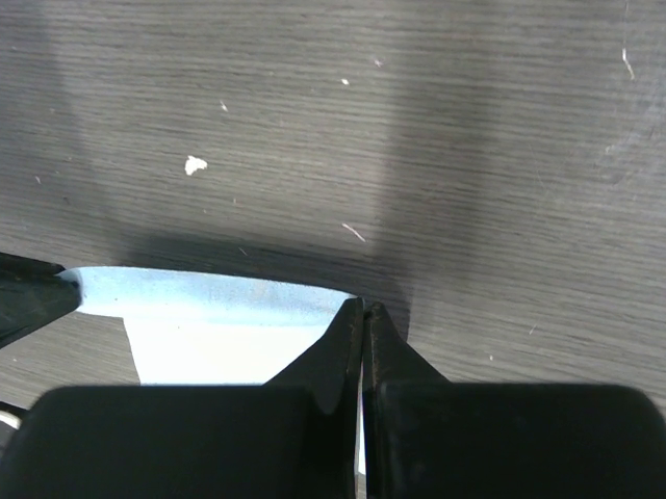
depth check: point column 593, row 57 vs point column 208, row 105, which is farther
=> Point column 208, row 105
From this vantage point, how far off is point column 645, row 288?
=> About 0.133 metres
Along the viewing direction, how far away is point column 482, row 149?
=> About 0.132 metres
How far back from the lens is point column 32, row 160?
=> About 0.201 metres
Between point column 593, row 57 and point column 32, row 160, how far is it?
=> About 0.215 metres
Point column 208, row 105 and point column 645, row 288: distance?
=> About 0.156 metres
